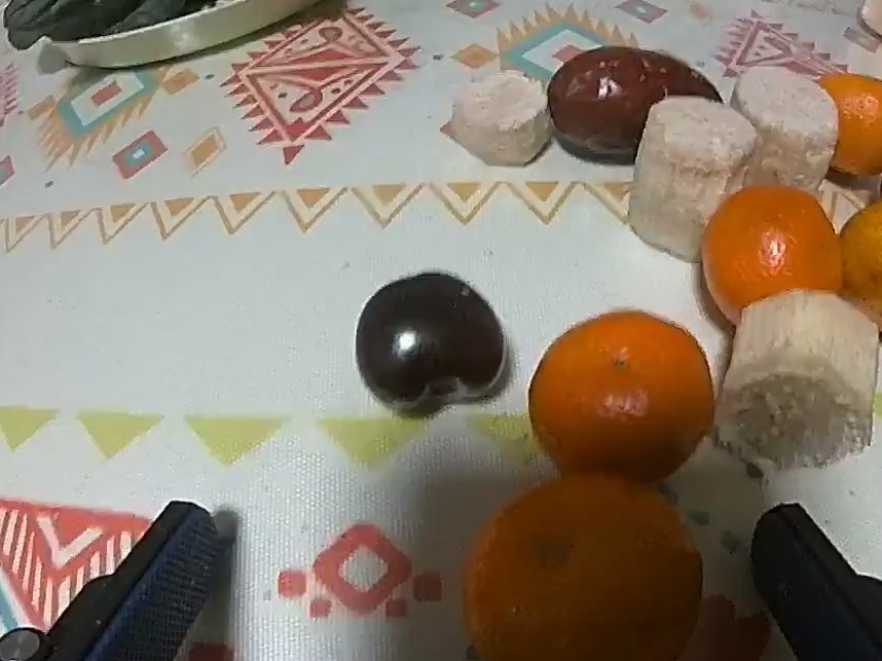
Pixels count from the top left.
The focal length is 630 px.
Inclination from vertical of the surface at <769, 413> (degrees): 1
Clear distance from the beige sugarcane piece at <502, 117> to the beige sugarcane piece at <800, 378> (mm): 78
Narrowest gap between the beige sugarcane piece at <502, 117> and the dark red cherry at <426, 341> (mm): 61
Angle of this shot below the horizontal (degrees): 55
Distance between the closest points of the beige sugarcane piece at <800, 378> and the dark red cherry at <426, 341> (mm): 41
